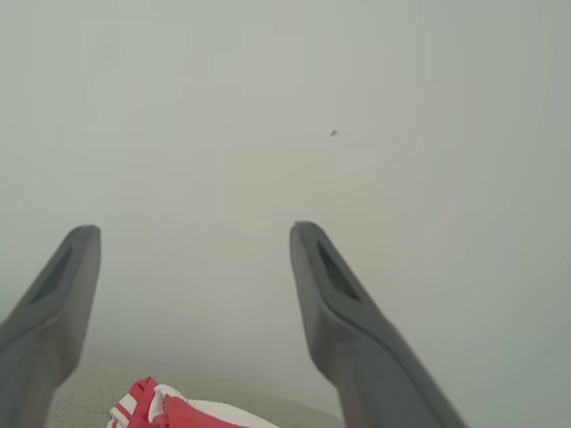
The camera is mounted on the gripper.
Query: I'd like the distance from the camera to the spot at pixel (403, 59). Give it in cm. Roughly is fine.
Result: About 42 cm
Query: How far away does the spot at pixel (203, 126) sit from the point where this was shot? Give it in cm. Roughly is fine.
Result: About 43 cm
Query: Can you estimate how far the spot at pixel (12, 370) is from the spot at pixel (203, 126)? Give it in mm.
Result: About 378 mm
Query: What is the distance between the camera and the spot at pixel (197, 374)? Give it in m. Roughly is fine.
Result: About 0.53 m
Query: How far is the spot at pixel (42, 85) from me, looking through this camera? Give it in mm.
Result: About 391 mm
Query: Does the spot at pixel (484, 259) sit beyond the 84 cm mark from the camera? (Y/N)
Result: N
